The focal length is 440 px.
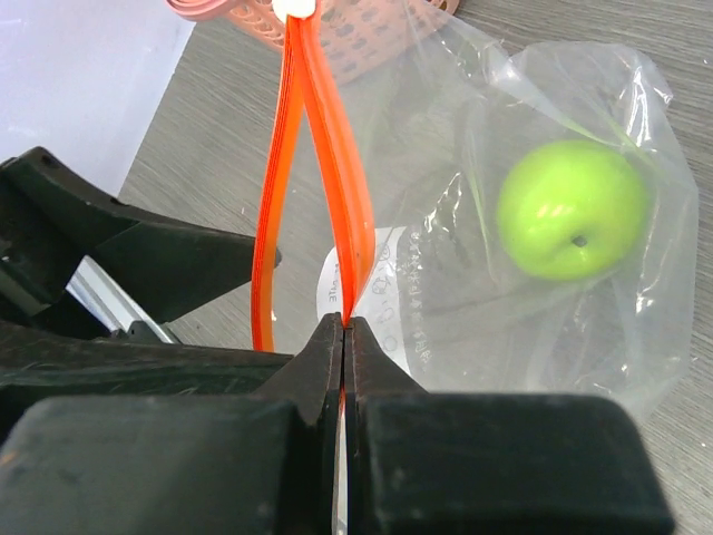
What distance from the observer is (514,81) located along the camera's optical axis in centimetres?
33.8

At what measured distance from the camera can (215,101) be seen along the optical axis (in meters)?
0.51

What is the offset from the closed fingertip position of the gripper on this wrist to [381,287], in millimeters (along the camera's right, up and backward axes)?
(28, 6, -220)

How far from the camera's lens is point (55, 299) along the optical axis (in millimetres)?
173

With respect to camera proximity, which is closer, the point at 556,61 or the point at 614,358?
the point at 614,358

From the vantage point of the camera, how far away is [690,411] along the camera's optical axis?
0.27m

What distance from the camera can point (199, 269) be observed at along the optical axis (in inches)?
8.60

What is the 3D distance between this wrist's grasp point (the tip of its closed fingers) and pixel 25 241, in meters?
0.13

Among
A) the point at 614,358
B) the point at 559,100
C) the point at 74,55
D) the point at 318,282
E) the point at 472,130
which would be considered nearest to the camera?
the point at 614,358

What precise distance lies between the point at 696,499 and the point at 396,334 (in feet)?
0.71

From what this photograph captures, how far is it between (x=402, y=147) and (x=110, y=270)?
26.3cm

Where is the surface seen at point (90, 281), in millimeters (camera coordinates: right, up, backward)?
(-352, -12, -588)

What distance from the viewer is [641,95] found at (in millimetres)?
297

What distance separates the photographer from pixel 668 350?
0.28 metres

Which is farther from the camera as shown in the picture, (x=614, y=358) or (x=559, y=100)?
(x=559, y=100)

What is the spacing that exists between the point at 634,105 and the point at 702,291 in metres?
0.13

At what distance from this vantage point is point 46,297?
0.558 feet

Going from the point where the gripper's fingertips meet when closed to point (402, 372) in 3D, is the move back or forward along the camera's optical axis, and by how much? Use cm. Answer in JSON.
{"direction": "back", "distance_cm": 5.5}

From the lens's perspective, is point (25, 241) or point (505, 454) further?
point (25, 241)

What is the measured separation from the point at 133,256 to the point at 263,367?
11.0 cm

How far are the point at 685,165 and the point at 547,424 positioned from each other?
32.9 centimetres

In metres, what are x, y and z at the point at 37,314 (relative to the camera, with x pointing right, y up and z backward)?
(-0.126, -0.017, -0.175)

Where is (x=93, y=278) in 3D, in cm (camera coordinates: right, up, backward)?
(-34.7, -0.8, -58.6)

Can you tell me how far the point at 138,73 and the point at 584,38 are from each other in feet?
1.73

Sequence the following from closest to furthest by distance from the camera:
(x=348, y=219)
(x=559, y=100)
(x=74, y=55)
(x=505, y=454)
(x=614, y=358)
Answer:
(x=505, y=454) → (x=348, y=219) → (x=614, y=358) → (x=559, y=100) → (x=74, y=55)

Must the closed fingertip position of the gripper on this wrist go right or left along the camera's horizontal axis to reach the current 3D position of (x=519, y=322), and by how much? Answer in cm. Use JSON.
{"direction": "right", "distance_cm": 12.8}

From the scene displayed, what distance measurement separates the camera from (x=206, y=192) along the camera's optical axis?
506 mm
